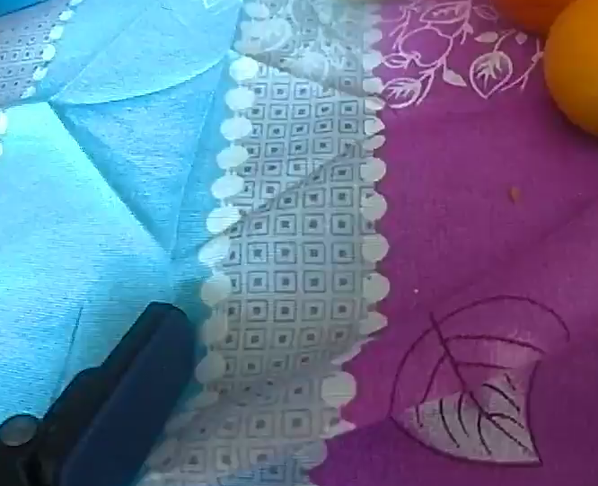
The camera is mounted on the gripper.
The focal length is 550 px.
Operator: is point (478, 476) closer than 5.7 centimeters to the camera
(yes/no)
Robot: No.
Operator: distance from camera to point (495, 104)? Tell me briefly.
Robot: Looking through the camera, point (495, 104) is about 12.7 centimeters away.
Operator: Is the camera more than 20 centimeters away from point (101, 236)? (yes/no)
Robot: No.
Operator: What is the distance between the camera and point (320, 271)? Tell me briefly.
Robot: Point (320, 271) lies at roughly 11.3 centimeters from the camera.
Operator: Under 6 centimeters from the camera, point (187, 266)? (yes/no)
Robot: No.
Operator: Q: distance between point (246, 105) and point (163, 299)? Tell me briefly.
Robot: Point (246, 105) and point (163, 299) are 5.4 centimeters apart.
